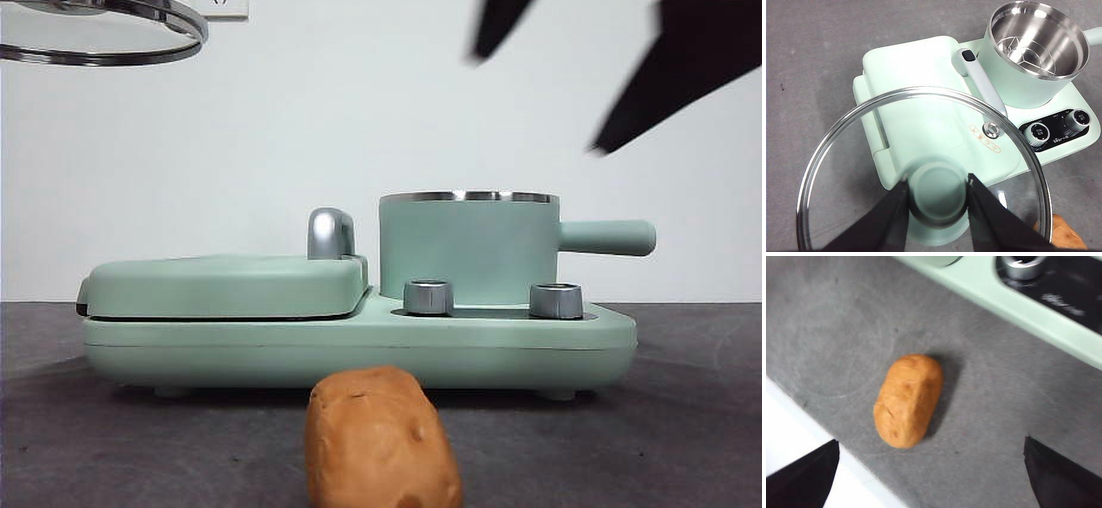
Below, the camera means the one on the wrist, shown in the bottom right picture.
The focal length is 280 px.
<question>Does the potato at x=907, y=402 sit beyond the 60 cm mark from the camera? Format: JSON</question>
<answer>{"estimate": false}</answer>
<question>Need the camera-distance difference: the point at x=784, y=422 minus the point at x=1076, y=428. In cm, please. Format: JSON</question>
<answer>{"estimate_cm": 9.2}</answer>
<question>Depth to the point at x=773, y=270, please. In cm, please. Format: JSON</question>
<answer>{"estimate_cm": 38.4}</answer>
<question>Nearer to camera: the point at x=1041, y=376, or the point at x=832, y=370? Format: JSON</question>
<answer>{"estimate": "point at x=1041, y=376"}</answer>
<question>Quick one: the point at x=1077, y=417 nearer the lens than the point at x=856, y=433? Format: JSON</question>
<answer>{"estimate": true}</answer>
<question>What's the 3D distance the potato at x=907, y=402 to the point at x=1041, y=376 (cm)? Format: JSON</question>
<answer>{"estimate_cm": 12.7}</answer>
